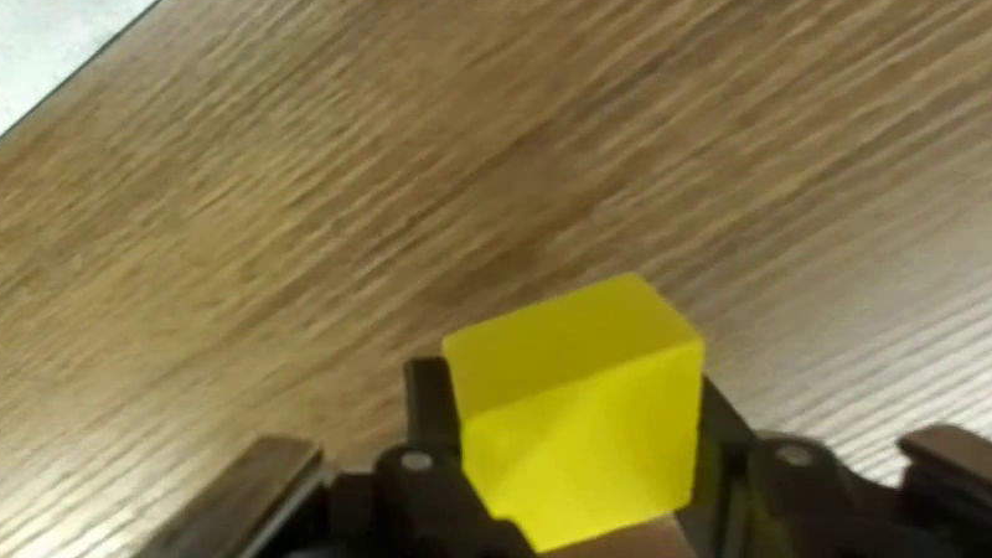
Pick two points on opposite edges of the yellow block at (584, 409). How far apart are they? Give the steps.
Actual span: about 4.0 cm
Edges: (550, 298), (622, 529)
Apparent span = sqrt((622 - 550)^2 + (529 - 298)^2) = 242 px
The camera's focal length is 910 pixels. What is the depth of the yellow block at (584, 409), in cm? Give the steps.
Depth = focal length * actual span / apparent span = 910 * 4.0 / 242 = 15.0 cm
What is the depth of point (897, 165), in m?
0.18
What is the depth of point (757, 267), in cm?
19.2
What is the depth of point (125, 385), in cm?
20.7
